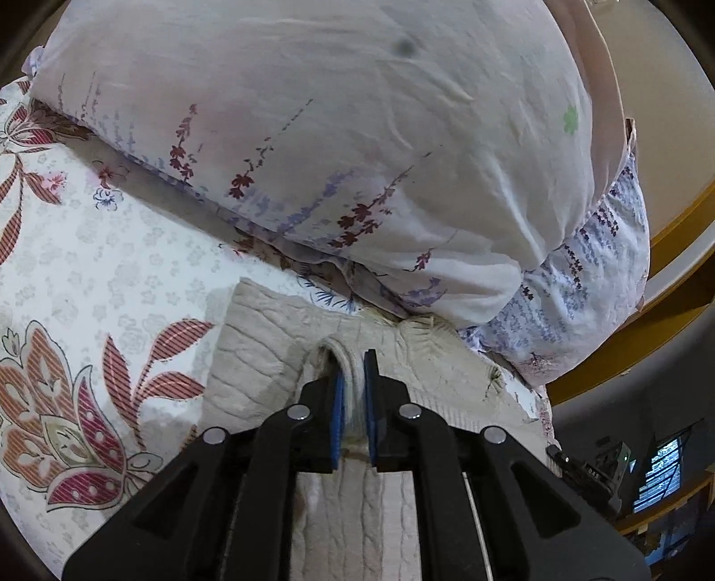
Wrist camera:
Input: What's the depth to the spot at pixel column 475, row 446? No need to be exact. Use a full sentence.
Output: The spot at pixel column 475, row 446 has a depth from the camera of 65 mm.
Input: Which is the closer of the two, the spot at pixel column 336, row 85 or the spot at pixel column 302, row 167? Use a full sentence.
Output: Of the spot at pixel column 336, row 85 and the spot at pixel column 302, row 167, the shallower in depth is the spot at pixel column 336, row 85.
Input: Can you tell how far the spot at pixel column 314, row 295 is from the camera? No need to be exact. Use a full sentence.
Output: The camera sees the spot at pixel column 314, row 295 at a depth of 182 mm.
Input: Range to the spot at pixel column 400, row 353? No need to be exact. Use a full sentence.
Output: The scene depth at the spot at pixel column 400, row 353 is 209 mm.
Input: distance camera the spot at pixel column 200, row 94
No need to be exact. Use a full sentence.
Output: The spot at pixel column 200, row 94 lies at roughly 80 mm from the camera.
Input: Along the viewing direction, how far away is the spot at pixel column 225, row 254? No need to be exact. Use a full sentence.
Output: By my estimate, the spot at pixel column 225, row 254 is 148 mm from the camera.
